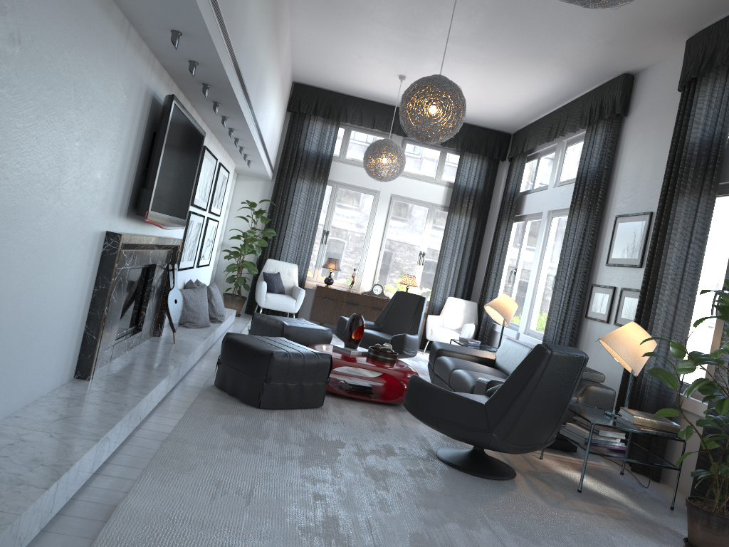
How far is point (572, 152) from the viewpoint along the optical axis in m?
7.24

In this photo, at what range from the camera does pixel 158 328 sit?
15.8ft

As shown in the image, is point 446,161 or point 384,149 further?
point 446,161

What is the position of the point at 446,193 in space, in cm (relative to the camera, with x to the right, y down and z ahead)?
(119, -79, 913)

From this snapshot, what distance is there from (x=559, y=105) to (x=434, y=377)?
3639mm

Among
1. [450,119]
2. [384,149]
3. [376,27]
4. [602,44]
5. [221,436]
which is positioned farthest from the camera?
[384,149]

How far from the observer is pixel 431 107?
4.54 metres

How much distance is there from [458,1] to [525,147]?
333 centimetres

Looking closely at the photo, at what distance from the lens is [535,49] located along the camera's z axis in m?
5.87

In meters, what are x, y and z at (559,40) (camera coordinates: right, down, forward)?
(1.72, -1.83, 5.55)

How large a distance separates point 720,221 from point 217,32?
11.7 feet

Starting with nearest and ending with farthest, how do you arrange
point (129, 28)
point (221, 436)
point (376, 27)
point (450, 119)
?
point (129, 28) < point (221, 436) < point (450, 119) < point (376, 27)

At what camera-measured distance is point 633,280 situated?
522 centimetres

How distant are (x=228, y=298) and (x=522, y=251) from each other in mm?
3844

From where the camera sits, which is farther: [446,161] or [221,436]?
[446,161]

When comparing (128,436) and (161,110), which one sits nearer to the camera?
(128,436)

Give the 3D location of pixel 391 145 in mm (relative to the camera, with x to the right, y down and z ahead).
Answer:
(320, -1195, 7354)

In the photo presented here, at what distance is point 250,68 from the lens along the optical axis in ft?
14.3

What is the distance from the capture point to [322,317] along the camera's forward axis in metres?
8.45

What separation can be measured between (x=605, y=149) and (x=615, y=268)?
4.09 ft

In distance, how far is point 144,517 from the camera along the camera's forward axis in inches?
85.9

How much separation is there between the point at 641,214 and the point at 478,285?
403cm

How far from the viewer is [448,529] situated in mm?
2633
